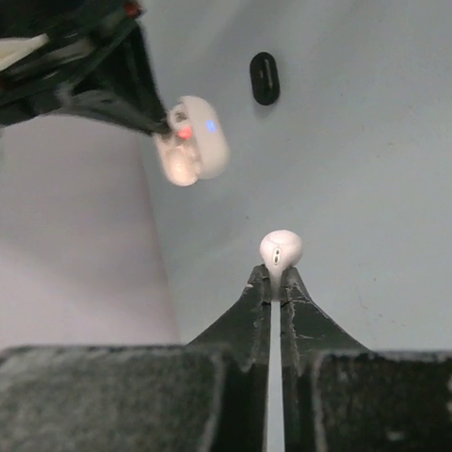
What about the small white plastic earbud @ <282, 244>, within 3 centimeters of the jaw tips?
Answer: Yep
